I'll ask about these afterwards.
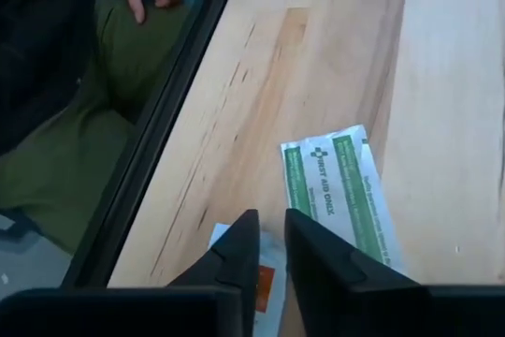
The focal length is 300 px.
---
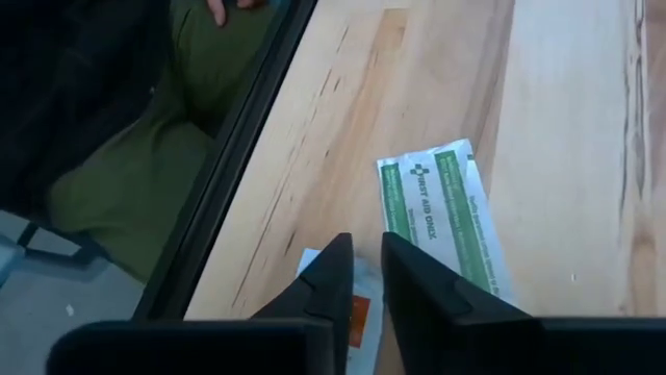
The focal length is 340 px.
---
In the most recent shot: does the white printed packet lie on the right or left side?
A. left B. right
B. right
